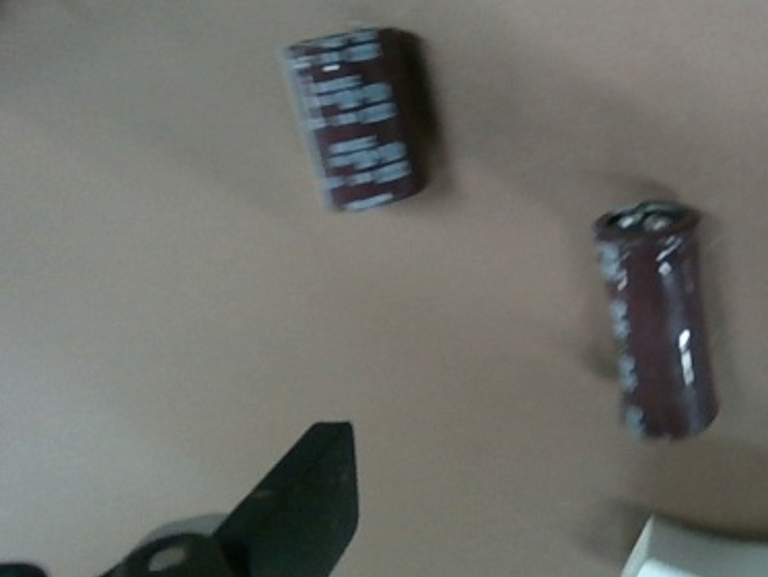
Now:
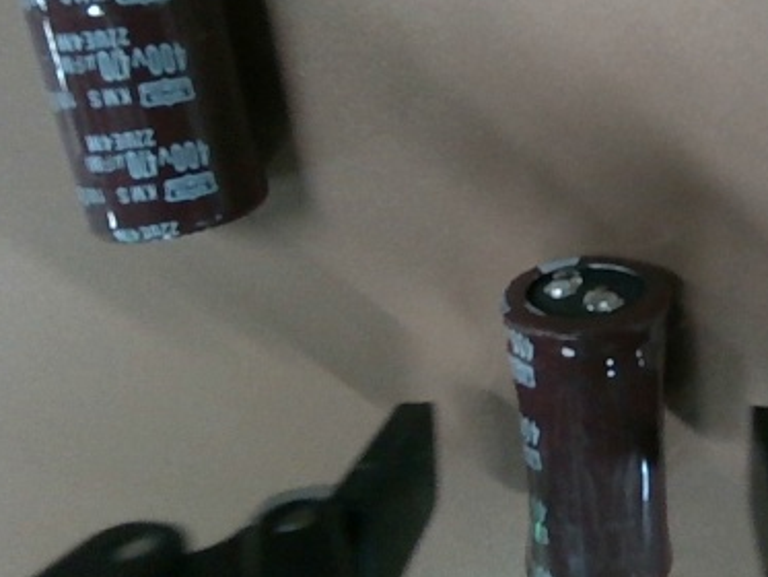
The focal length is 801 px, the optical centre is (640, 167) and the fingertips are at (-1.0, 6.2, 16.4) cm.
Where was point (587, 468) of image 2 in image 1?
[657, 332]
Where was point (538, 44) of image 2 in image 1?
[600, 65]
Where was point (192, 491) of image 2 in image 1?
[395, 375]
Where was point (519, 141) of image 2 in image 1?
[592, 130]
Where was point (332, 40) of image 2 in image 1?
[466, 75]
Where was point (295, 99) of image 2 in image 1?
[443, 117]
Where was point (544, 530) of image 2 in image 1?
[633, 377]
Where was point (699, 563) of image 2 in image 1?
[736, 419]
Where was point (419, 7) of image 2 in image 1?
[521, 48]
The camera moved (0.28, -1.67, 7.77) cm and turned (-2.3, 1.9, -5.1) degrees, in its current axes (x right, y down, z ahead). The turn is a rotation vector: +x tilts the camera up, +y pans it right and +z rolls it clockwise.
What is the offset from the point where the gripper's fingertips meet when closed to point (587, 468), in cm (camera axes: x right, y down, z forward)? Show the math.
Same point in image 1: (657, 332)
Lens distortion: small
Corrected for the turn = (657, 332) rotated by (2.3, -1.9, 5.1) degrees = (617, 298)
Parallax in y = 298 - 468 = -170 px
Pixels from centre = 298 - 167 = 131 px
Depth = (focal length · move down - pixels from centre · move ahead) / parallax = (801 · (-1.67) - 131 · 7.77) / (-170) = (-1337.67 - 1017.87) / (-170) = -2355.54 / (-170) = 13.9 cm
Right of the camera = (x - centre x) · depth / focal length = (587 - 640) · 13.9 / 801 = -0.9 cm
Down from the camera = (y - centre y) · depth / focal length = (468 - 167) · 13.9 / 801 = 5.2 cm
From the fingertips = (right, down, depth) - fingertips = (-0.9, 5.2, 13.9) - (-1.0, 6.2, 16.4) = (0.1, -1.0, -2.5) cm
Between the fingers? maybe
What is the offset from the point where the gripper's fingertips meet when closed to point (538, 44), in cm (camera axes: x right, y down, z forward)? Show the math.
Same point in image 1: (600, 65)
Lens distortion: small
Corrected for the turn = (600, 65) rotated by (2.3, -1.9, 5.1) degrees = (584, 28)
Parallax in x = 584 - 538 = 46 px
Pixels from centre = 584 - 640 = -56 px
Depth = (focal length · move right - pixels from centre · move ahead) / parallax = (801 · 0.28 - (-56) · 7.77) / 46 = (224.28 - (-435.12)) / 46 = 659.4 / 46 = 14.3 cm
Right of the camera = (x - centre x) · depth / focal length = (538 - 640) · 14.3 / 801 = -1.8 cm
Down from the camera = (y - centre y) · depth / focal length = (44 - 167) · 14.3 / 801 = -2.2 cm
From the fingertips = (right, down, depth) - fingertips = (-1.8, -2.2, 14.3) - (-1.0, 6.2, 16.4) = (-0.8, -8.4, -2.1) cm
Between the fingers? no
